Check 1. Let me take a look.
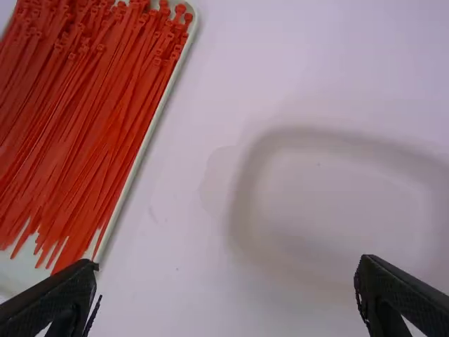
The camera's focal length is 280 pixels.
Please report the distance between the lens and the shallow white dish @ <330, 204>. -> 0.253 m
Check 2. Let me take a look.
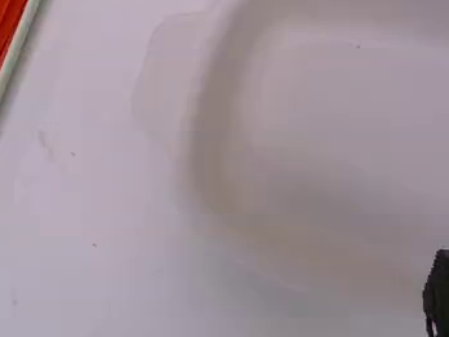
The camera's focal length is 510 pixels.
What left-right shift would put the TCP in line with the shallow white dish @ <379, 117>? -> 0.094 m to the right
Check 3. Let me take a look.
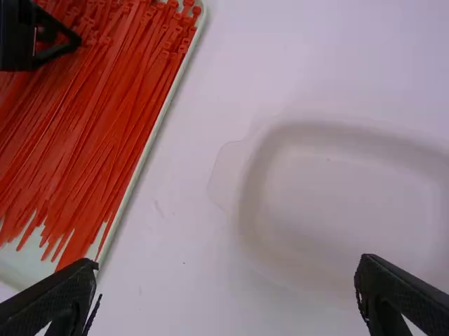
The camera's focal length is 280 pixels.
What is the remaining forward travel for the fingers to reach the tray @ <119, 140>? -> 0.209 m
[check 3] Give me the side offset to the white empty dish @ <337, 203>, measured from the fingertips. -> 0.101 m to the right
